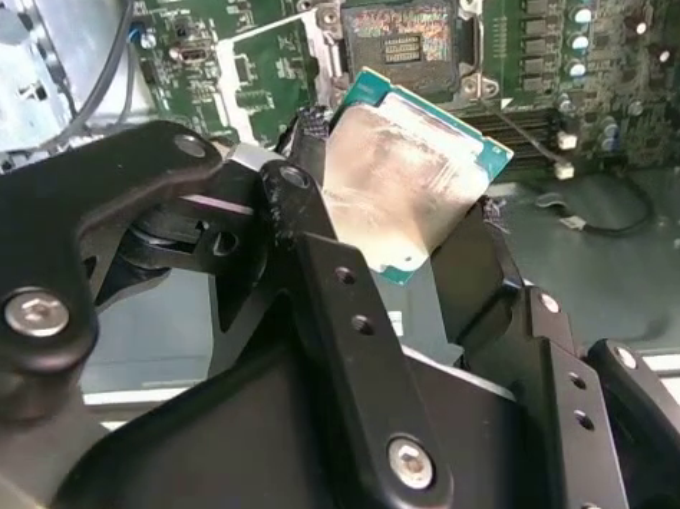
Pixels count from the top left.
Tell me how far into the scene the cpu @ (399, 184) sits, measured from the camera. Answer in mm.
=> Estimated at 143 mm.
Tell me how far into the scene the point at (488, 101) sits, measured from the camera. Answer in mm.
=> Estimated at 312 mm.
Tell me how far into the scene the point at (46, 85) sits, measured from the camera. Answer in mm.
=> Estimated at 239 mm.
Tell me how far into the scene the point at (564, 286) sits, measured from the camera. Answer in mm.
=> Estimated at 278 mm.
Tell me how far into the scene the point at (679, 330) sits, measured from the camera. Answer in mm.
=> Estimated at 241 mm.
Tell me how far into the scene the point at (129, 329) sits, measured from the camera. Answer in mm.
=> Estimated at 289 mm.
